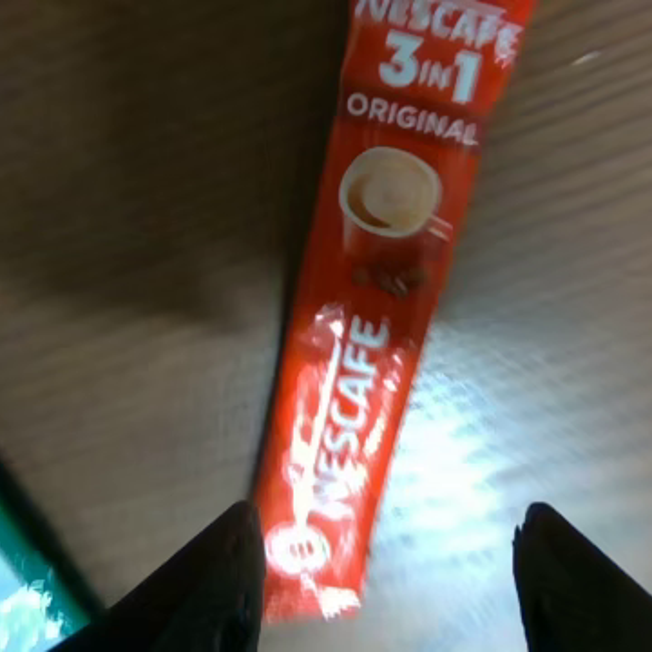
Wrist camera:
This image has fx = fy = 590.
1. You're looking through the wrist camera. How would you move to aim straight at the packet (cm)? Roughly is fine. Use signs: + is right and up.
(1, 7)
2. would 5.9cm of forward travel leave the gripper short of the packet
No
